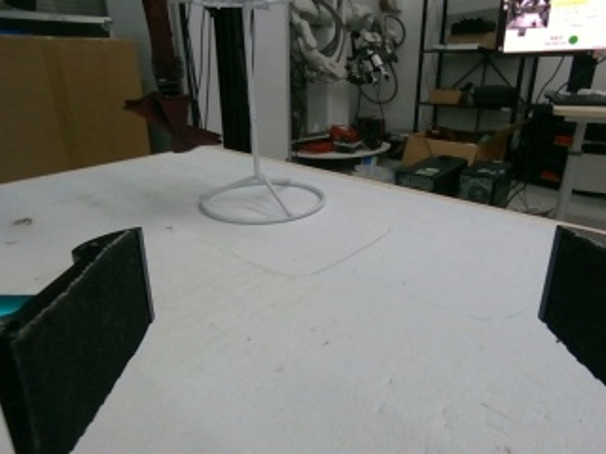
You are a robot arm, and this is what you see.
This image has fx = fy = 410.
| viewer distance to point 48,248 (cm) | 35.6 |
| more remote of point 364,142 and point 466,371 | point 364,142 |
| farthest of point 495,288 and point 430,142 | point 430,142 |
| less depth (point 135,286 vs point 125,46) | point 135,286 |
